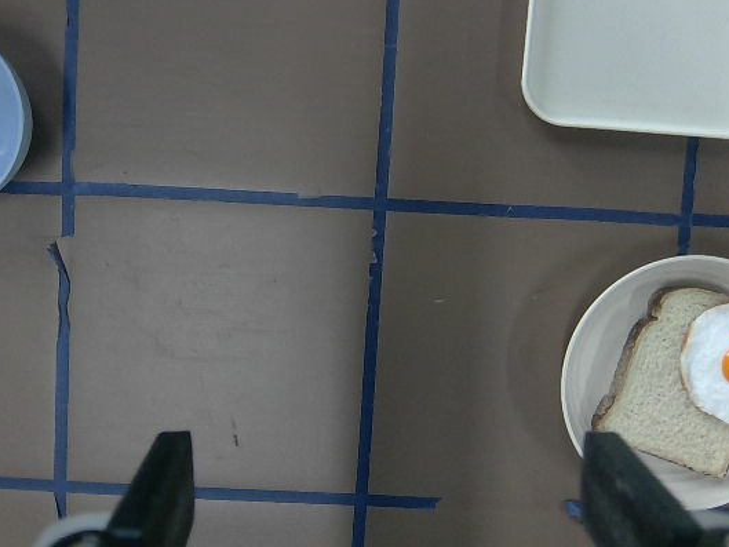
Tell me how much farther the gripper must advance to line up with the bread.
Answer:
32.0 centimetres
What lateral offset separates the bread from the gripper's fingertips?
Answer:
22.6 centimetres to the right
